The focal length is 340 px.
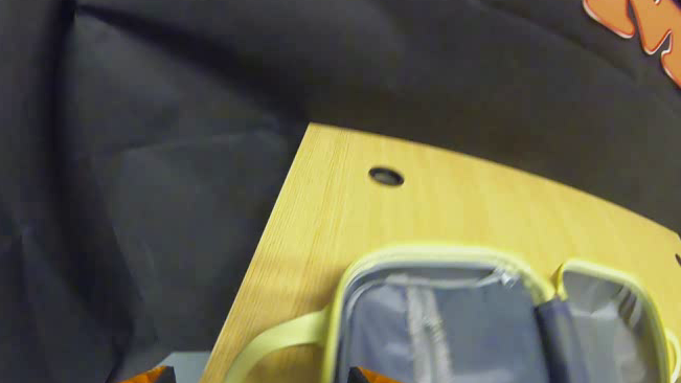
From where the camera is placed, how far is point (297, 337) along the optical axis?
0.231m

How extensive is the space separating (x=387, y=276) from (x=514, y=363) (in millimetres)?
152

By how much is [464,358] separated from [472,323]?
0.039m

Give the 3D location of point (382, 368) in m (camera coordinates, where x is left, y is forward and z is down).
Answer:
(-0.038, 0.216, 0.145)

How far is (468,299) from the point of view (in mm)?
285

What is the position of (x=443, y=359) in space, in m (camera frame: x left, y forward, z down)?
(-0.091, 0.231, 0.147)

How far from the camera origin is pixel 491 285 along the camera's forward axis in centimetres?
30.4

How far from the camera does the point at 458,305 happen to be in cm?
27.8

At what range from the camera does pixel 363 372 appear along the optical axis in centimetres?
13.8

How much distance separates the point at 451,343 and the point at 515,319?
8.0 cm

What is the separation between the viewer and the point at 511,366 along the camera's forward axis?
0.228 meters

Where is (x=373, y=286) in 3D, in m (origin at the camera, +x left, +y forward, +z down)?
(-0.031, 0.271, 0.089)

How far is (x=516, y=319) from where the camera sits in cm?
27.0

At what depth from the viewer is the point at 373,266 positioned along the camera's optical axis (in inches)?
10.59

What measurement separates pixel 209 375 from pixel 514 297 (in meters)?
0.294

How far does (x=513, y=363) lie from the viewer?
23.1 cm
